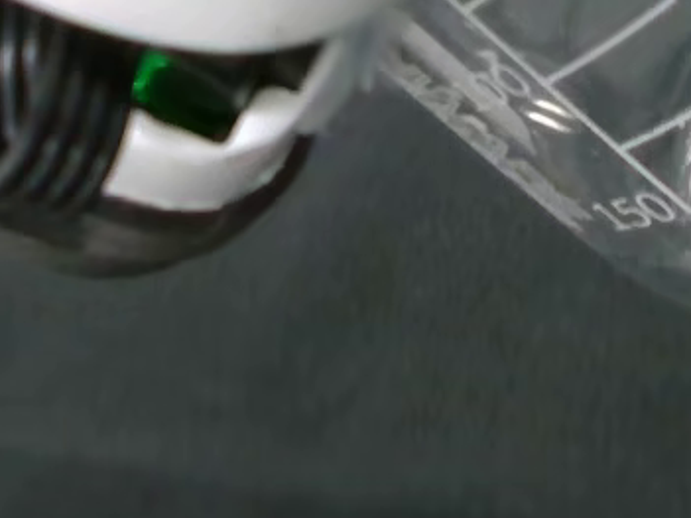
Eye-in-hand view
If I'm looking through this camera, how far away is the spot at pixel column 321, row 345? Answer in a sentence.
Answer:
The estimated depth of the spot at pixel column 321, row 345 from the camera is 9.4 in.
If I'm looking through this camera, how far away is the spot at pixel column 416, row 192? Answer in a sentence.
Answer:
The estimated depth of the spot at pixel column 416, row 192 from the camera is 9.9 in.
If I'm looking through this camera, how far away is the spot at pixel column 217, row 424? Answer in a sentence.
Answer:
The estimated depth of the spot at pixel column 217, row 424 from the camera is 9.4 in.
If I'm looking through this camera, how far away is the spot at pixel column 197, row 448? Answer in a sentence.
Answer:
The estimated depth of the spot at pixel column 197, row 448 from the camera is 9.3 in.
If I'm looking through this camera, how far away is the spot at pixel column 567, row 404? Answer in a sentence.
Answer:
The estimated depth of the spot at pixel column 567, row 404 from the camera is 7.9 in.
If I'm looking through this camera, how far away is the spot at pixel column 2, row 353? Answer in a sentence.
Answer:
The estimated depth of the spot at pixel column 2, row 353 from the camera is 11.5 in.
